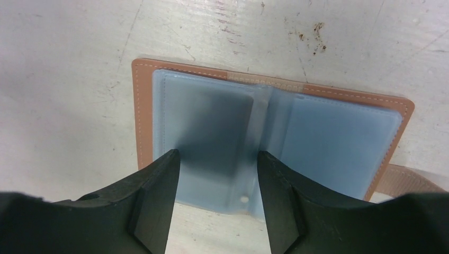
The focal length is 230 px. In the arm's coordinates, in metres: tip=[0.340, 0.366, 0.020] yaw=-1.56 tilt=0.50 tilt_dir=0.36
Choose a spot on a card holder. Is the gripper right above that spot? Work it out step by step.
Card holder: at (222, 119)
Going straight down, the gripper lands at: (218, 154)
Gap right in the image: about 0.002 m
Gap up in the image: about 0.024 m
Image right, in the arm's axes = (cos(yaw), sin(yaw)) = (cos(-1.56), sin(-1.56)) = (0.011, -1.000)
Image up, in the arm's axes = (-sin(yaw), cos(yaw)) = (1.000, 0.011)
Move = gap right * image right + gap up * image up = 0.002 * (0.011, -1.000) + 0.024 * (1.000, 0.011) = (0.024, -0.002) m
New position = tip + move = (0.340, 0.366) + (0.024, -0.002) = (0.364, 0.364) m
Distance to move = sqrt(0.024^2 + (-0.002)^2) = 0.024 m
Lined up (within 0.02 m)? 0.024 >= 0.02, so no
